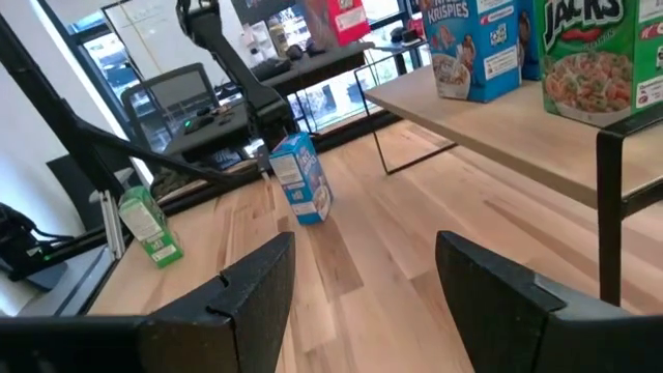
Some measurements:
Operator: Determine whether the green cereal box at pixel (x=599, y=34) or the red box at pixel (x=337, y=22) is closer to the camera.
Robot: The green cereal box.
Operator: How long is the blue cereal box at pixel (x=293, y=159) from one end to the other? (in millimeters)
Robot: 134 millimeters.
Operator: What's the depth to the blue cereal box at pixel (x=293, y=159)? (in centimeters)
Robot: 46.6 centimeters.
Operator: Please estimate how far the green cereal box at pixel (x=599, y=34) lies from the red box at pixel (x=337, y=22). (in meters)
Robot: 0.241 meters.
